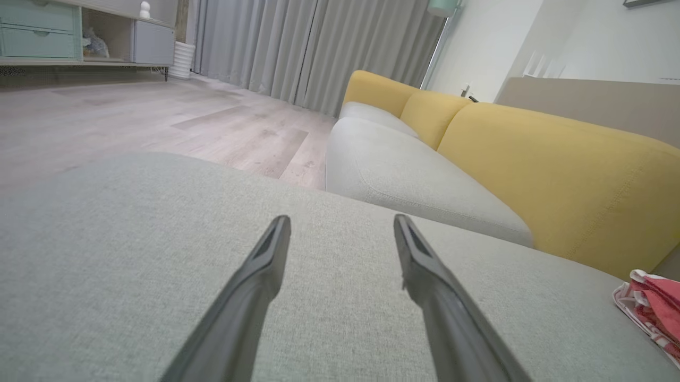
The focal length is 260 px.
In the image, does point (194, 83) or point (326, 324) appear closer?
point (326, 324)

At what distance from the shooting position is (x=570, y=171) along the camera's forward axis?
73.1cm

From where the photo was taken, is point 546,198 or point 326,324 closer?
point 326,324

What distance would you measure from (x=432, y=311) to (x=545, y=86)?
176.5 cm

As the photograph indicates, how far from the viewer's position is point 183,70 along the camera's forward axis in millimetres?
2690

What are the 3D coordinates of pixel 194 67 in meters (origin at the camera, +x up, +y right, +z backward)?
(1.766, -1.897, -3.320)

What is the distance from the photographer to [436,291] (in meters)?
0.071

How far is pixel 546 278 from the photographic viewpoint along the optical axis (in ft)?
1.242

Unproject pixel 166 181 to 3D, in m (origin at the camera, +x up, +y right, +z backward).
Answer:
(0.027, -0.222, -0.327)

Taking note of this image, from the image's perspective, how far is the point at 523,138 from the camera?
3.156 ft

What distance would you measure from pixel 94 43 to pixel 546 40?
3053 millimetres

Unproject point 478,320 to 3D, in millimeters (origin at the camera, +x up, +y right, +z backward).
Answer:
(-29, 33, -62)

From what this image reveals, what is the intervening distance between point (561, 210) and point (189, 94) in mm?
2663

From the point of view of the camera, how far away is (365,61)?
333.3 centimetres

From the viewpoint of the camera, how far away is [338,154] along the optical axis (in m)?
1.016

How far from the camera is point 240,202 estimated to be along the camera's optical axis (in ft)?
1.071

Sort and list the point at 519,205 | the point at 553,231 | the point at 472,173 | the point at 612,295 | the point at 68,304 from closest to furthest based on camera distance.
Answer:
the point at 68,304 → the point at 612,295 → the point at 553,231 → the point at 519,205 → the point at 472,173

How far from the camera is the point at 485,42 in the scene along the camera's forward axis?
6.722 ft

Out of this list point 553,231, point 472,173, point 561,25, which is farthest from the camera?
point 561,25

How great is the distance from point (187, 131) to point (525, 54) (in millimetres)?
2131

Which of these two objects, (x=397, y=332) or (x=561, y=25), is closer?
(x=397, y=332)

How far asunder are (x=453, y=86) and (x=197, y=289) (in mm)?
2768

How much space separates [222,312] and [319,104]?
12.343ft
